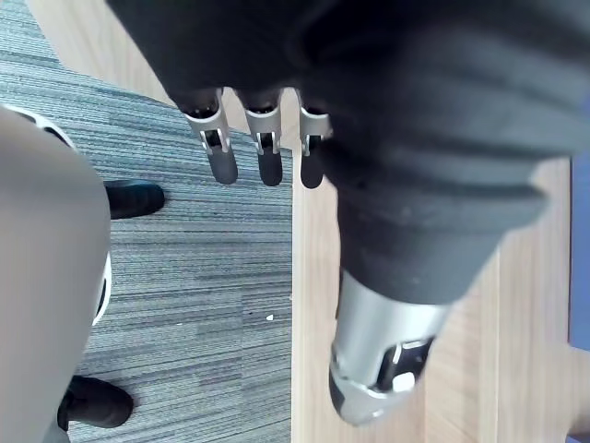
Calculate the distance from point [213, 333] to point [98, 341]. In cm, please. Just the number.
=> 19.4
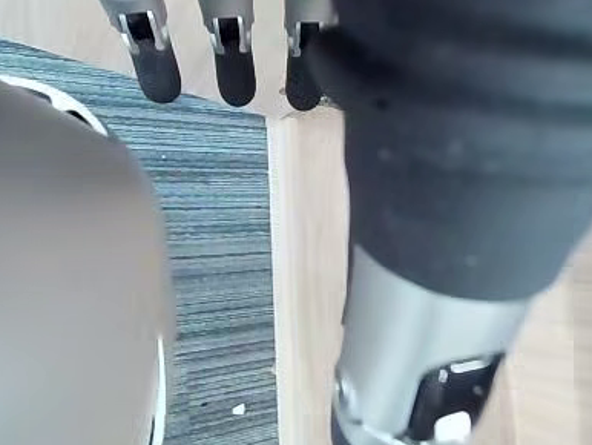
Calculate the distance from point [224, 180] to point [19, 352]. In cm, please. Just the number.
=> 55.7
